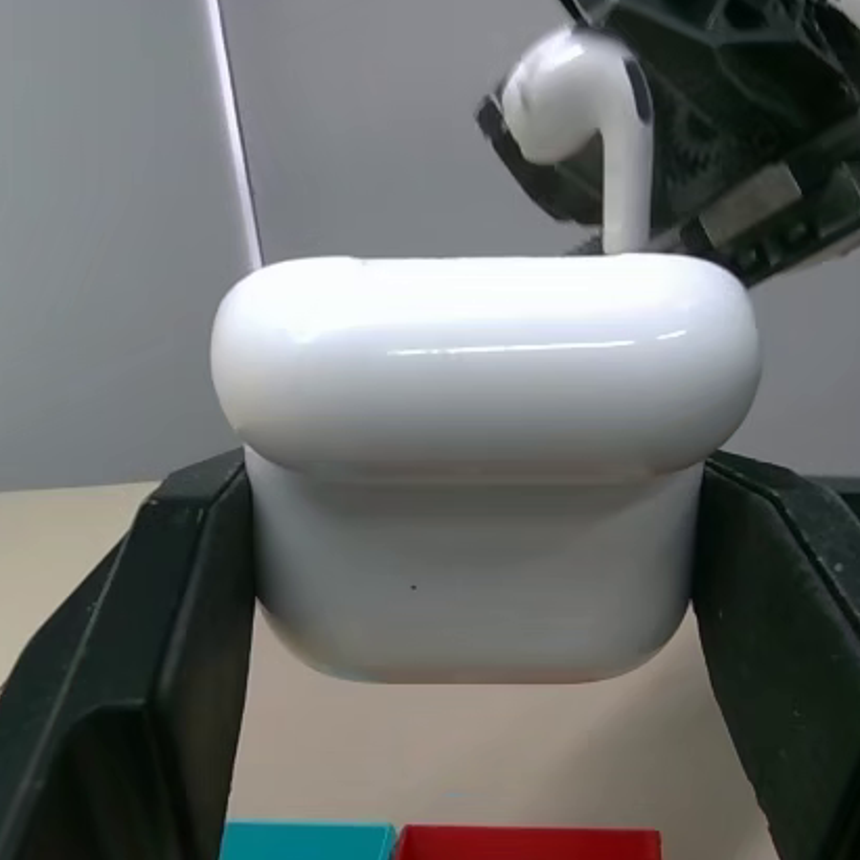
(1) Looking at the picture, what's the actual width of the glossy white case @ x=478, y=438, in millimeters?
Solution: 43 mm.
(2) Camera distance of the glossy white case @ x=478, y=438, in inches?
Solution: 2.8 in.
